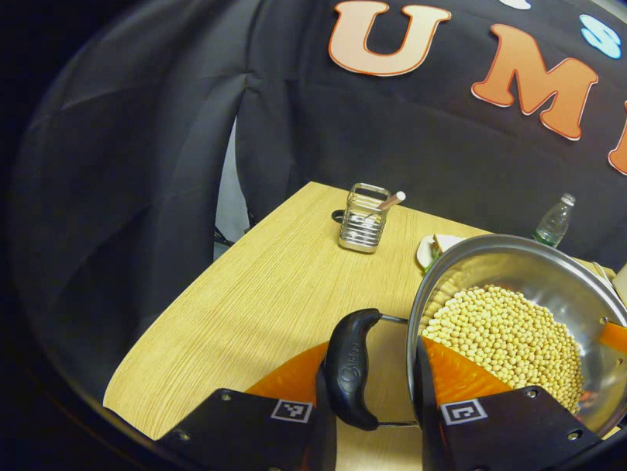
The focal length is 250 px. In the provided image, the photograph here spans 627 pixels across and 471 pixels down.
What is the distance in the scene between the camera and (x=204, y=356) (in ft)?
0.753

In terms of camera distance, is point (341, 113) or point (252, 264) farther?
point (341, 113)

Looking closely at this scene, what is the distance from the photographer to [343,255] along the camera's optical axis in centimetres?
41.8

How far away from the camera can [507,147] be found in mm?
453

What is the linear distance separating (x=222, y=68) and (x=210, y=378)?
0.740 metres

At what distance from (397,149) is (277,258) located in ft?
1.504

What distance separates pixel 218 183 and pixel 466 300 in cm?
72.5

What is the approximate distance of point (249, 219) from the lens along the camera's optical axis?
0.891m

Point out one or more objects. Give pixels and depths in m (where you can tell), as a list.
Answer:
- steel pot [546,275]: 0.169 m
- black side handle [349,368]: 0.099 m
- wooden table [253,306]: 0.307 m
- wire utensil holder [361,222]

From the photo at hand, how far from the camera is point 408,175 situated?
0.627 m

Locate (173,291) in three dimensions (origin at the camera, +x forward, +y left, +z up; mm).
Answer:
(764, 512, -222)

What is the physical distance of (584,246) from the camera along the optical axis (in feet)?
1.498

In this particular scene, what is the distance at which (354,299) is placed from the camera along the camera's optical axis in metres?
0.336

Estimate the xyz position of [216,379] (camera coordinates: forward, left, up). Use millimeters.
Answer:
(208, 116, -170)

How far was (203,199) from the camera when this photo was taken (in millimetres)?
694

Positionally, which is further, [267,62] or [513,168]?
[267,62]

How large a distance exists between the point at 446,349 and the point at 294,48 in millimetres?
817

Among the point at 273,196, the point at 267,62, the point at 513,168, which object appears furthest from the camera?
the point at 273,196
